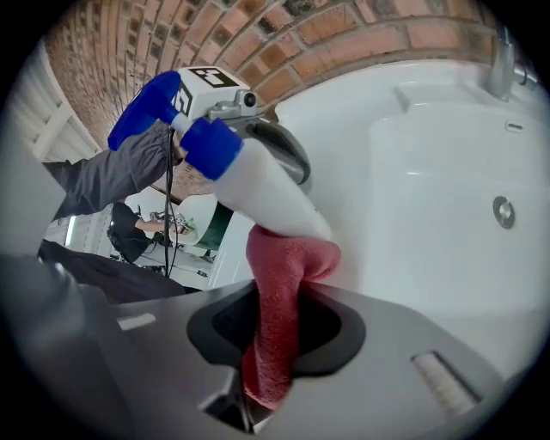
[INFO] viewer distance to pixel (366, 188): 13 centimeters
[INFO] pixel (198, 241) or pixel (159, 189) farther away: Pixel (159, 189)
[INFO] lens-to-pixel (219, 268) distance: 21 centimeters
